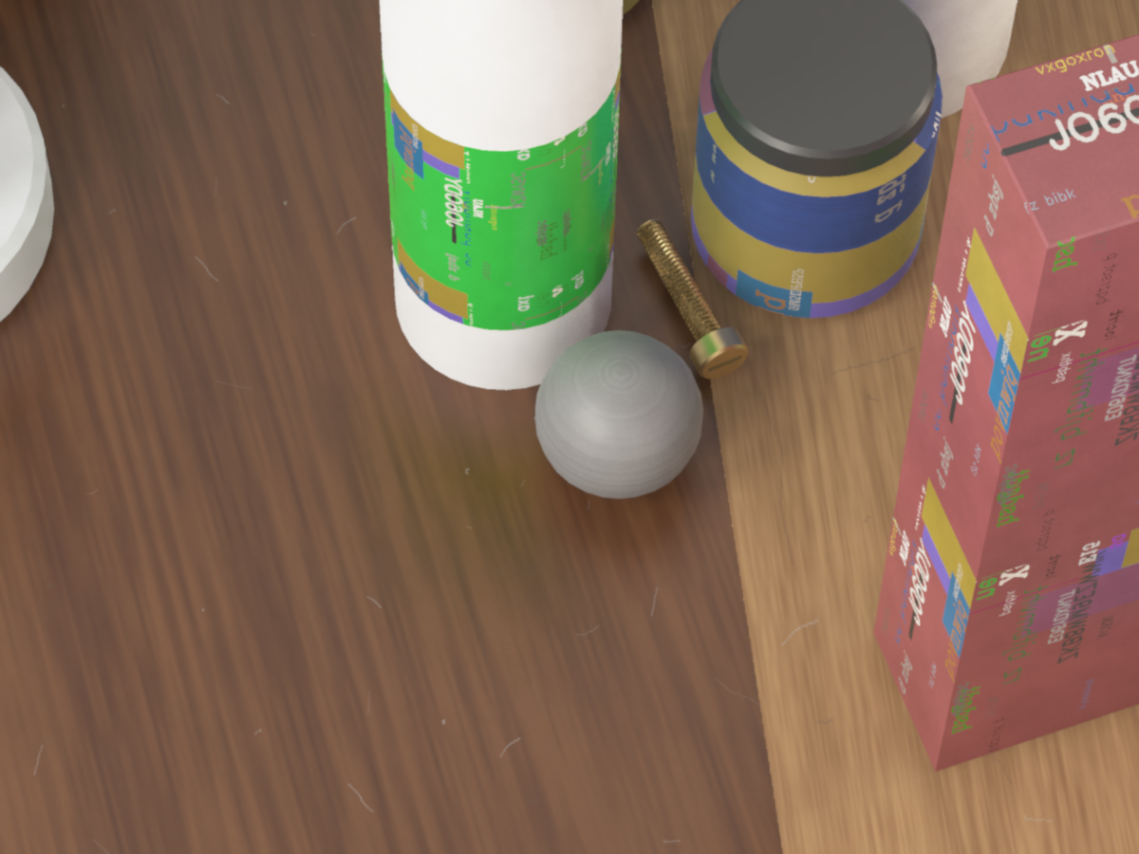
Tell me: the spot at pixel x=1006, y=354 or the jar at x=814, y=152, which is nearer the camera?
The spot at pixel x=1006, y=354

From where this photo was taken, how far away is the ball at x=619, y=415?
About 4.4 ft

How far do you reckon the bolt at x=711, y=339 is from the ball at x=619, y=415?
About 0.2 ft

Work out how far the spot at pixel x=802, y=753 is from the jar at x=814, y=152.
About 0.6 ft

